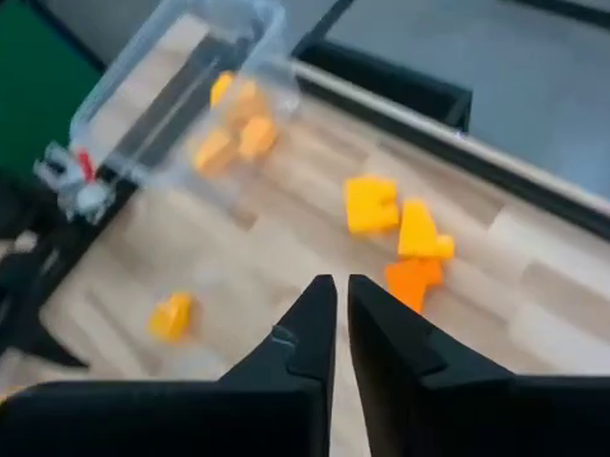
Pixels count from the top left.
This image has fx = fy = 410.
The camera is separated from the yellow blocks near 394,217 by 0.47 metres.
Between point 73,169 and point 467,75, the nearer to the camera turns out to be point 73,169.
Of point 309,295 and point 580,29, nearest the camera position is point 309,295.
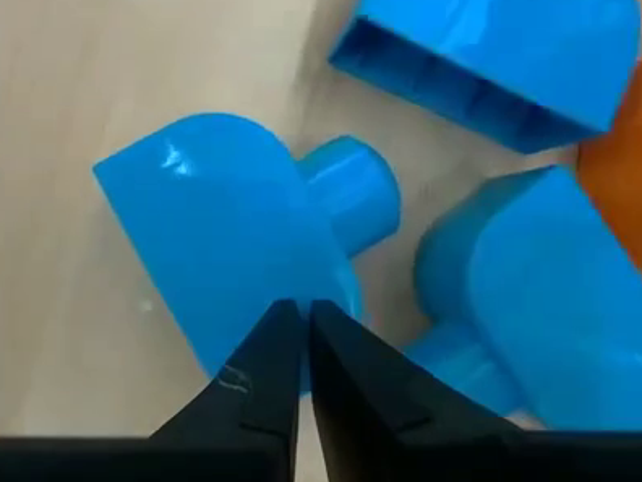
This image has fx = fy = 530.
The camera is separated from point 93,330 by 0.13 metres.
Between point 425,127 and point 568,359, the nearer to the camera turns out to be point 568,359.
Of point 472,276 and point 260,369, nearest the camera position is point 260,369.
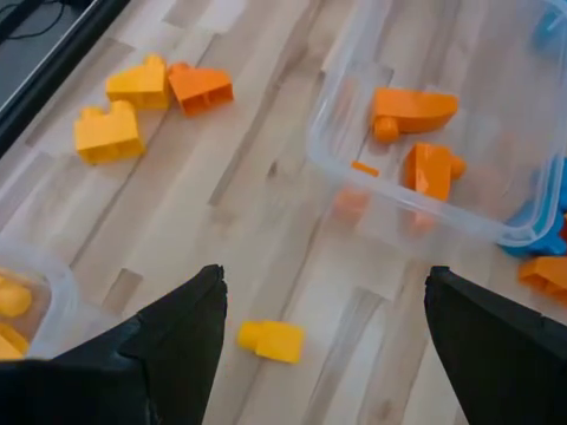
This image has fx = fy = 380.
The camera is separated from the small yellow block near 269,340 by 0.34 metres.
Between point 124,287 and point 76,27, the nearer to the camera turns out to be point 124,287.
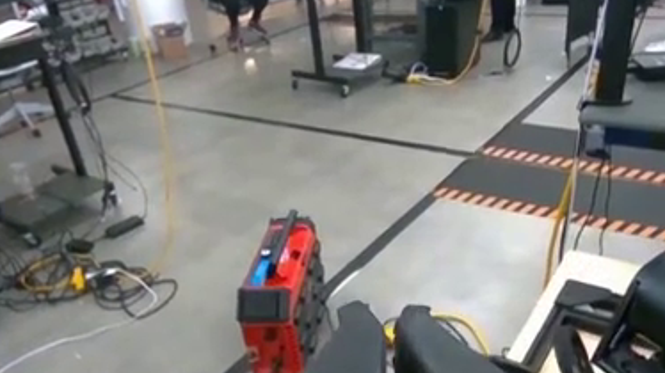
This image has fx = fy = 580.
The camera is separated from point 95,11 by 5.10 metres.
Between point 187,79 and point 420,203, the nearer to the camera turns out to be point 420,203.
